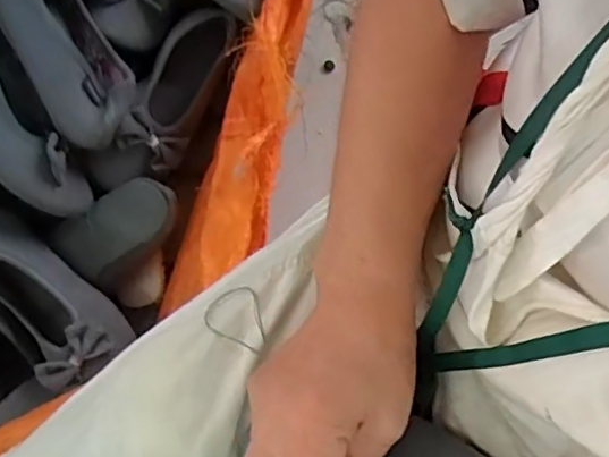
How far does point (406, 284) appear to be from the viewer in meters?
0.32

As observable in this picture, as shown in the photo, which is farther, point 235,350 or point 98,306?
point 98,306

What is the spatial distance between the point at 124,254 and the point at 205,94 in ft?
0.65

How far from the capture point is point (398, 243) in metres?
0.33

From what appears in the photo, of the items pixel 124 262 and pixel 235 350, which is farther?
pixel 124 262

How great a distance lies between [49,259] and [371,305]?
1.490 ft

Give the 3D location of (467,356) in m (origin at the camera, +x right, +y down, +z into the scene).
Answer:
(0.078, 0.061, 0.315)

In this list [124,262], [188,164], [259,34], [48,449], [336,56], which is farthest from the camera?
[336,56]

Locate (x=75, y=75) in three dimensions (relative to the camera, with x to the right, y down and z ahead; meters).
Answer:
(-0.224, -0.150, 0.647)

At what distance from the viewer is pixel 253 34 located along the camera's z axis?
2.073ft

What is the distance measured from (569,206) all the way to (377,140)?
13.7 cm

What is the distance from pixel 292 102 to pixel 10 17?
0.30 meters

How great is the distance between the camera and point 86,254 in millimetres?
688

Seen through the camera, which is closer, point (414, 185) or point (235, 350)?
point (414, 185)

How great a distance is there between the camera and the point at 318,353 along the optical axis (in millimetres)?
311

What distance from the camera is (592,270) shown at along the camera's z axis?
23.8cm

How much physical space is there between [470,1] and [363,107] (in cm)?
7.5

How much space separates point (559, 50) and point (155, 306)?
583 mm

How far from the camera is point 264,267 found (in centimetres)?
43.0

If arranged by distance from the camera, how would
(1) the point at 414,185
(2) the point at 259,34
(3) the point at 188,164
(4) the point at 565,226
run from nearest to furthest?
(4) the point at 565,226 → (1) the point at 414,185 → (2) the point at 259,34 → (3) the point at 188,164

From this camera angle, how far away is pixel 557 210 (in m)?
0.23

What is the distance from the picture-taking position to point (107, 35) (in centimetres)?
71.1

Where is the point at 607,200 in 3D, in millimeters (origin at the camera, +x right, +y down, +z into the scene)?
(98, -9, 212)
